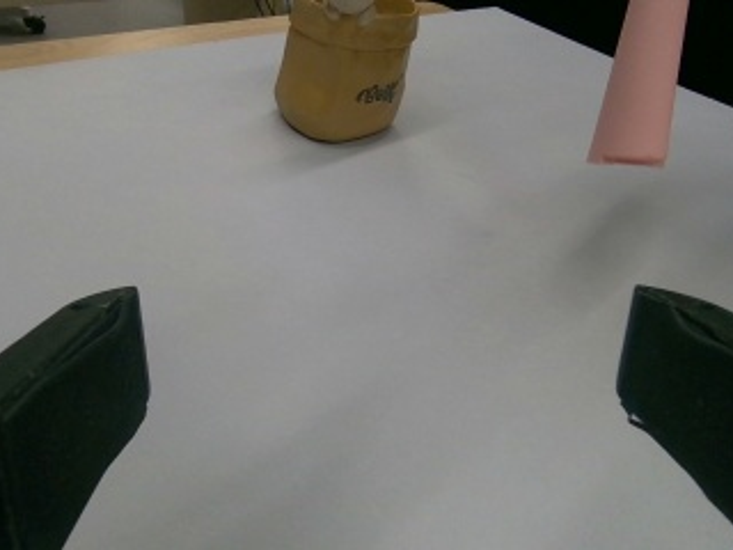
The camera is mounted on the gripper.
Query: Give the 3D distance separating the tan pot at (344, 72) and the point at (640, 28). Report lengths in centimeters. Just the number.
Result: 14.7
Query: Measure the point at (92, 216) to the point at (402, 349), straight line. Report lengths in centimeters. Just the number.
Result: 15.9
Query: From where the camera stands, is the point at (92, 216) or the point at (571, 134) closer?
Result: point at (92, 216)
Query: How far does the tan pot at (344, 72) lie from the point of view of this shot? Report lengths in centimeters. Just the number.
Result: 28.9
Query: what is distance of the point at (402, 349) to the camera
Report lengths in centimeters. Just the number.
Result: 20.8
